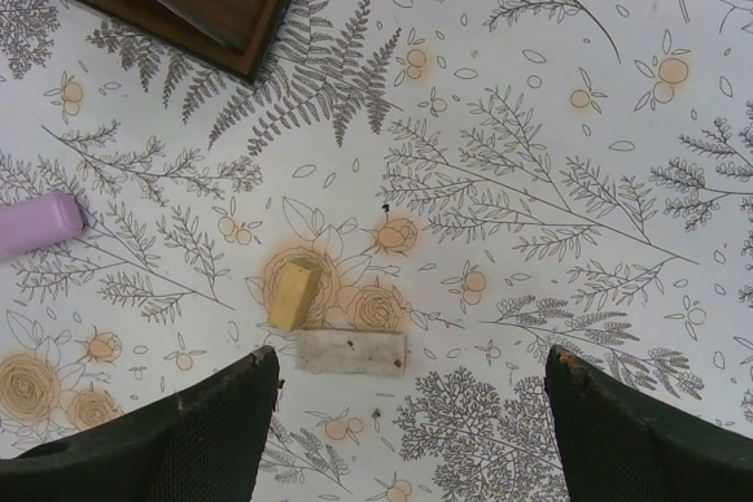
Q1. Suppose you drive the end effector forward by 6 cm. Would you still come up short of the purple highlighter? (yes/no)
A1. yes

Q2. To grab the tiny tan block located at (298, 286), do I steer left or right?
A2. My answer: left.

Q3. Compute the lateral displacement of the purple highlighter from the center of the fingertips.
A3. About 18.3 cm to the left, I think.

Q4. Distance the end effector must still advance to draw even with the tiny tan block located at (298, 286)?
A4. 7.4 cm along the approach axis.

